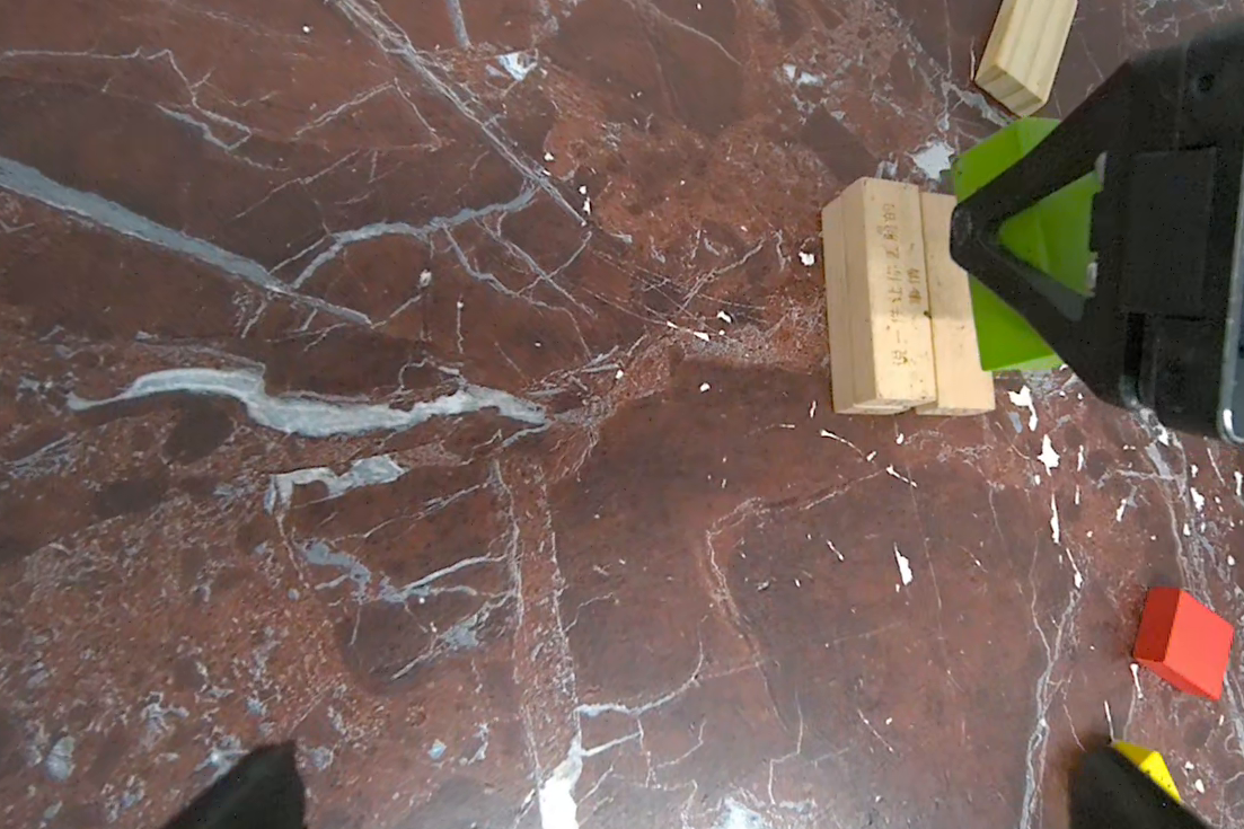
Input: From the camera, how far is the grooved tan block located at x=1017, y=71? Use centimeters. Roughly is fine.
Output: I'd say 33 cm.
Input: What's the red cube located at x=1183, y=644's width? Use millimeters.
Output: Looks like 36 mm.
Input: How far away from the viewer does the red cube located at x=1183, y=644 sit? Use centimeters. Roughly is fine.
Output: The red cube located at x=1183, y=644 sits about 30 cm away.
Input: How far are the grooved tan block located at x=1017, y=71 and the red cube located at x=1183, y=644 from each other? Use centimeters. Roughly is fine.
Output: Roughly 23 cm.
